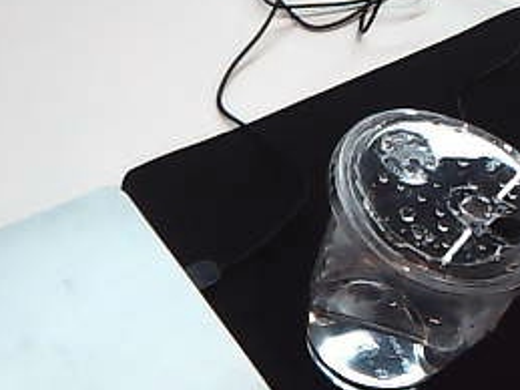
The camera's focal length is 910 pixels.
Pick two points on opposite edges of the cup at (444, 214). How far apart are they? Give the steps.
Actual size ≈ 12.6 cm
Edge pixels: (417, 386), (459, 122)
Size in pixels = sqrt((459 - 417)^2 + (386 - 122)^2) = 267 px
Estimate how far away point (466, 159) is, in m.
0.385
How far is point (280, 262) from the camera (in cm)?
47.9
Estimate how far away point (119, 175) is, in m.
0.505
